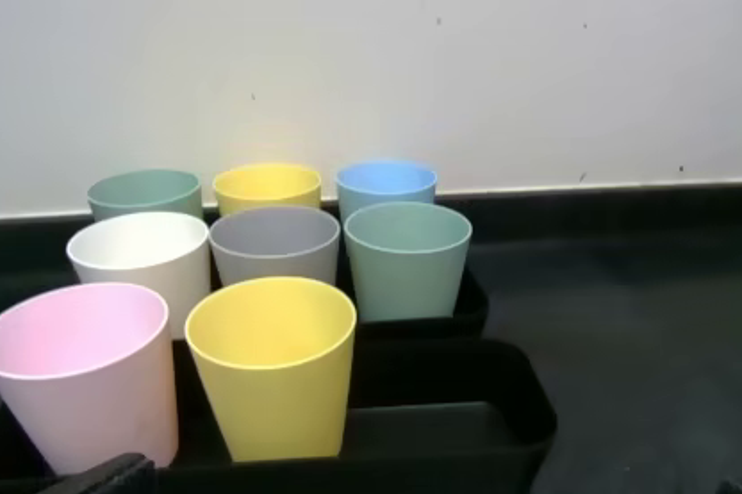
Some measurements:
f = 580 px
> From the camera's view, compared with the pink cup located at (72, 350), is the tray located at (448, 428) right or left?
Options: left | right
right
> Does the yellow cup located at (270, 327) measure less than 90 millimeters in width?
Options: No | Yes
Yes
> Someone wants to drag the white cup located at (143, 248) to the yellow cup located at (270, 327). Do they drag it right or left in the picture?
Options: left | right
right
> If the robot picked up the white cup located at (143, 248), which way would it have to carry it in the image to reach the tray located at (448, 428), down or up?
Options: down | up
down
